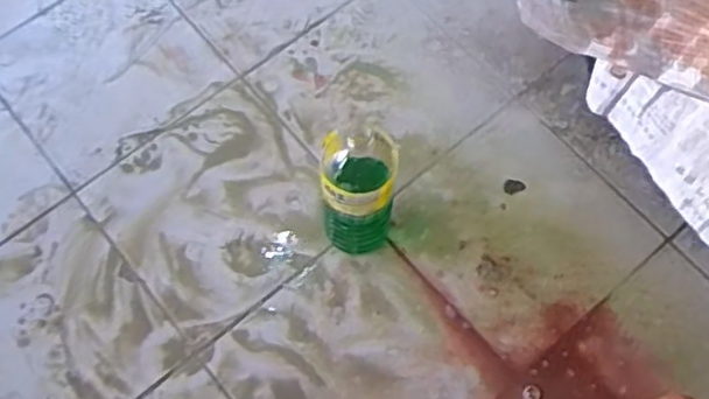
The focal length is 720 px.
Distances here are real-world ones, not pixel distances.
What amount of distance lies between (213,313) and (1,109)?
0.484 meters

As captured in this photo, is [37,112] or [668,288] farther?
[37,112]

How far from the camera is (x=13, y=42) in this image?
3.889 ft

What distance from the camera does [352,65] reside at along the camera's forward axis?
115.1cm

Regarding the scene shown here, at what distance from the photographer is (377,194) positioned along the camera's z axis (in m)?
0.828

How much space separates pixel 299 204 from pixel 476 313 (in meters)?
0.300

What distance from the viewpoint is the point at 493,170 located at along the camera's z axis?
1.073 meters

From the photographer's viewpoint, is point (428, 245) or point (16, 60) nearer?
point (428, 245)

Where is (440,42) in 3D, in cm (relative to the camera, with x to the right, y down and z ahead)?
(13.7, -25.1, 116.0)

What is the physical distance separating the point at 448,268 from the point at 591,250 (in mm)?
205

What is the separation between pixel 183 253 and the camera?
1037 mm

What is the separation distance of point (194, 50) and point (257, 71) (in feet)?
0.364

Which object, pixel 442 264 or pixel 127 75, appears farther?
pixel 127 75

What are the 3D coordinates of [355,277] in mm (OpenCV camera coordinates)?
(1, 109, 1019)

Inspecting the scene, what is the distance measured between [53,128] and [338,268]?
0.492 meters

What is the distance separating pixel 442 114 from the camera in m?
1.113

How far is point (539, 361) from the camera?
0.973m

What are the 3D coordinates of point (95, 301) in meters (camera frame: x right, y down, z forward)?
(-0.366, 0.144, 1.019)

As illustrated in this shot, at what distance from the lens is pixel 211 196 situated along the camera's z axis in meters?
1.068

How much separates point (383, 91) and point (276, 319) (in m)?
0.390

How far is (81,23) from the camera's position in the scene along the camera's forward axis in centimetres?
117.8
